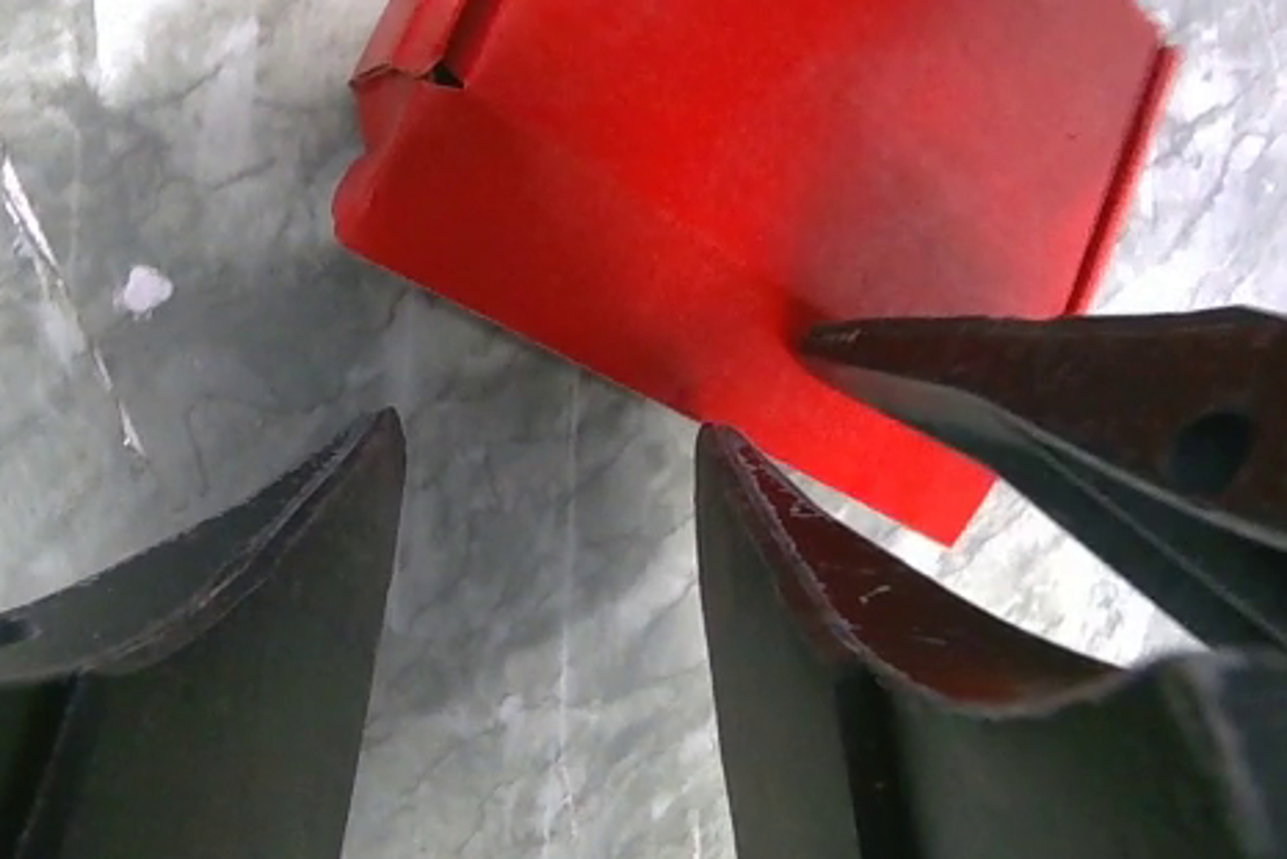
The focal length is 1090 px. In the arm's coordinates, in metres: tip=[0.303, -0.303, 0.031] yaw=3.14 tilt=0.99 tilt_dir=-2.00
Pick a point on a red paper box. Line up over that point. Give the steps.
Red paper box: pixel (741, 59)
Going straight down, the gripper lands at: (544, 444)
Offset right in the picture: about 0.024 m
Offset up in the picture: about 0.054 m
Picture right, in the arm's axes = (cos(yaw), sin(yaw)) = (cos(3.14), sin(3.14)) = (-1.000, 0.002)
Picture up, in the arm's axes = (-sin(yaw), cos(yaw)) = (-0.002, -1.000)
Move = offset right * picture right + offset up * picture up = 0.024 * (-1.000, 0.002) + 0.054 * (-0.002, -1.000) = (-0.024, -0.054) m
New position = tip + move = (0.303, -0.303) + (-0.024, -0.054) = (0.279, -0.357) m
Distance to move = sqrt((-0.024)^2 + (-0.054)^2) = 0.059 m
Lined up already (within 0.02 m)? 0.059 >= 0.02, so no
